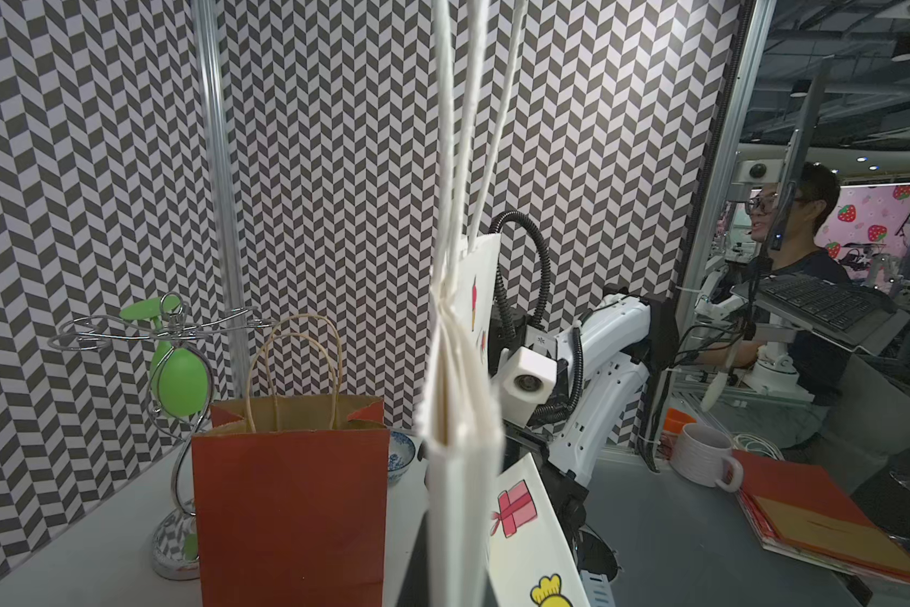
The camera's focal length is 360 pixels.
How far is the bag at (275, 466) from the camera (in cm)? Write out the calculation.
Real size ≈ 20.1 cm
Endpoints: (193, 466), (386, 466)
Size in pixels = 386 − 193 = 193 px
Distance = focal length × real size ÷ size in pixels = 360 × 20.1 ÷ 193 = 37.5 cm
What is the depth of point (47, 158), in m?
0.49
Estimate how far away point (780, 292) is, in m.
0.60
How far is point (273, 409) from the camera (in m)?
0.45
